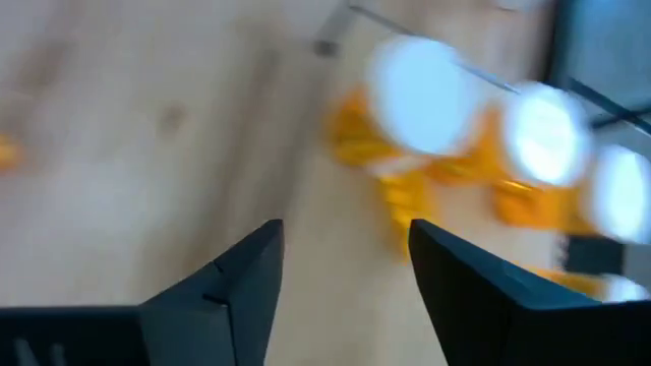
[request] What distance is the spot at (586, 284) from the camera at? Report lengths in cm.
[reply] The spot at (586, 284) sits about 17.9 cm away.
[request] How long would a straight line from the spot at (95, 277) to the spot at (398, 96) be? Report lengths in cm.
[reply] Looks like 18.0 cm.
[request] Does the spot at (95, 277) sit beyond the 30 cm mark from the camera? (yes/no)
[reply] no
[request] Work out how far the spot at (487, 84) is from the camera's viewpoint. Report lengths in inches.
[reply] 11.2 in or so.
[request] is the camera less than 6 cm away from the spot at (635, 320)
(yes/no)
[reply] yes
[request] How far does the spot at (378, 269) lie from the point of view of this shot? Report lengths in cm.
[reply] Its depth is about 18.6 cm.
